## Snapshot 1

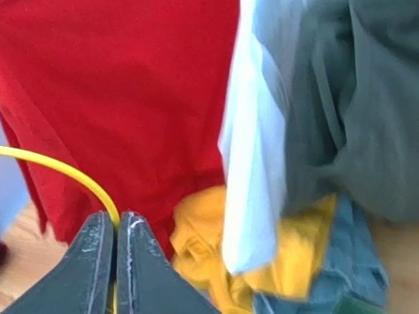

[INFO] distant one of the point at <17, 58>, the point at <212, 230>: the point at <212, 230>
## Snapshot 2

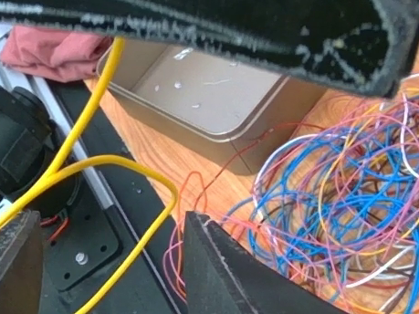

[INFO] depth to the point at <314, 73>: 3.2 in
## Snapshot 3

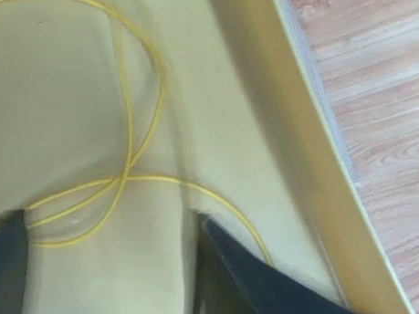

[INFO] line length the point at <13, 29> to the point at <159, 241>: 4.1 in
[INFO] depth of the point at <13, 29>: 9.1 in
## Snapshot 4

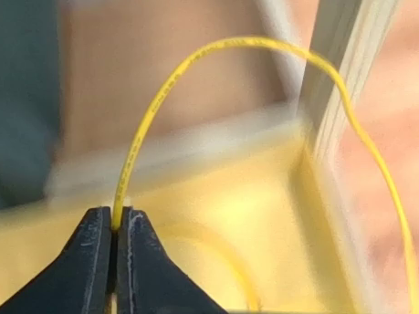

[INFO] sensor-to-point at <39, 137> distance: 11.1 in
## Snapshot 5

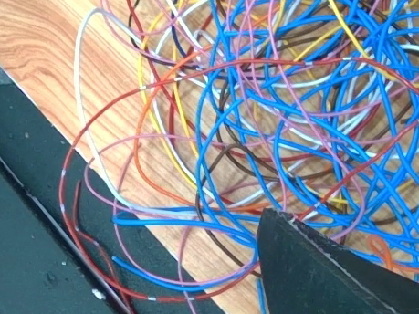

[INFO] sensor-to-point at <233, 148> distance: 11.6 in
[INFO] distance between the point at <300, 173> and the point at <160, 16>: 4.3 in
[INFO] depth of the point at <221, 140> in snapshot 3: 9.4 in
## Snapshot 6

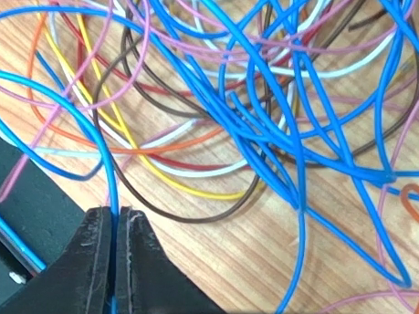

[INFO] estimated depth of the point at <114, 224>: 5.1 in
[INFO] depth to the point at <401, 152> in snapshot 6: 8.2 in
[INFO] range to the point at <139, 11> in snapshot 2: 3.3 in
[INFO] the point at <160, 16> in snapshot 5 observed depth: 12.2 in
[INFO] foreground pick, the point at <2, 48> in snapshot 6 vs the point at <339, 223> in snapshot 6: the point at <339, 223> in snapshot 6
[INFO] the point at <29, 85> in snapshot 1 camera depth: 23.1 in
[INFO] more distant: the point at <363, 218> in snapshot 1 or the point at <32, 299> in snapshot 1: the point at <363, 218> in snapshot 1
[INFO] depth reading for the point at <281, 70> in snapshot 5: 10.2 in
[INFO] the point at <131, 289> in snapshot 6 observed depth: 3.6 in
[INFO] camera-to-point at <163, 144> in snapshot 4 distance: 13.2 in
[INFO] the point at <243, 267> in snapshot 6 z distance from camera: 8.6 in
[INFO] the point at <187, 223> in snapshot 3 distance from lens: 9.3 in
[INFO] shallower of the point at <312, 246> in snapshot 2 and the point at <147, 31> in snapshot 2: the point at <147, 31> in snapshot 2
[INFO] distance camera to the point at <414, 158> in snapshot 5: 10.9 in
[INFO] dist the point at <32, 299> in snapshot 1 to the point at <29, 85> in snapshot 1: 21.0 in
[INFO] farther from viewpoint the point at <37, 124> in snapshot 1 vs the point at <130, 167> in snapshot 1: the point at <130, 167> in snapshot 1
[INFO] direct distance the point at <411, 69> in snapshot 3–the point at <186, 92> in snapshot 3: 3.6 in
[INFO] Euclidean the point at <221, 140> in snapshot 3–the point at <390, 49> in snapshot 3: 3.1 in
